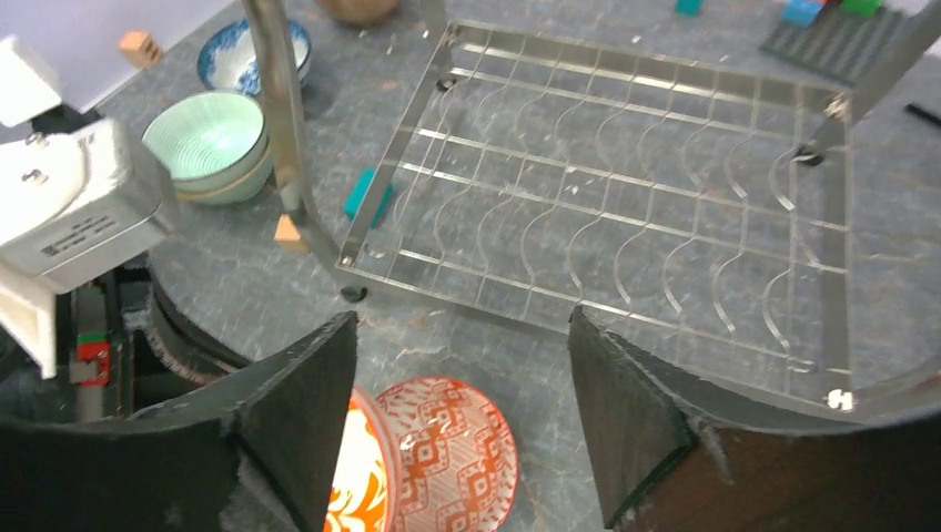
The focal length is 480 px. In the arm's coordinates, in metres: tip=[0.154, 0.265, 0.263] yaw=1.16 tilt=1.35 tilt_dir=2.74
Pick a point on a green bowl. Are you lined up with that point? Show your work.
Green bowl: at (204, 137)
Going straight down, the gripper lands at: (488, 426)
Error right in the picture ~ -0.274 m
Error up in the picture ~ 0.276 m
Picture right, in the arm's axes = (cos(yaw), sin(yaw)) = (cos(1.16), sin(1.16)) = (0.399, 0.917)
Picture up, in the arm's axes = (-sin(yaw), cos(yaw)) = (-0.917, 0.399)
Move = error right * picture right + error up * picture up = -0.274 * (0.399, 0.917) + 0.276 * (-0.917, 0.399) = (-0.362, -0.141) m
Goal = tip + move = (0.154, 0.265) + (-0.362, -0.141) = (-0.208, 0.124) m
Distance to move = sqrt((-0.362)**2 + (-0.141)**2) = 0.388 m
Lined up (within 0.02 m)? 0.388 >= 0.02, so no
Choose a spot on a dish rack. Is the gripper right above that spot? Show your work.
Dish rack: at (609, 191)
Going straight down, the gripper lands at: (488, 426)
Error right in the picture ~ 0.122 m
Error up in the picture ~ 0.223 m
Picture right, in the arm's axes = (cos(yaw), sin(yaw)) = (cos(1.16), sin(1.16)) = (0.399, 0.917)
Picture up, in the arm's axes = (-sin(yaw), cos(yaw)) = (-0.917, 0.399)
Move = error right * picture right + error up * picture up = 0.122 * (0.399, 0.917) + 0.223 * (-0.917, 0.399) = (-0.156, 0.201) m
Goal = tip + move = (0.154, 0.265) + (-0.156, 0.201) = (-0.002, 0.466) m
Distance to move = sqrt((-0.156)**2 + 0.201**2) = 0.254 m
Lined up (within 0.02 m)? 0.254 >= 0.02, so no
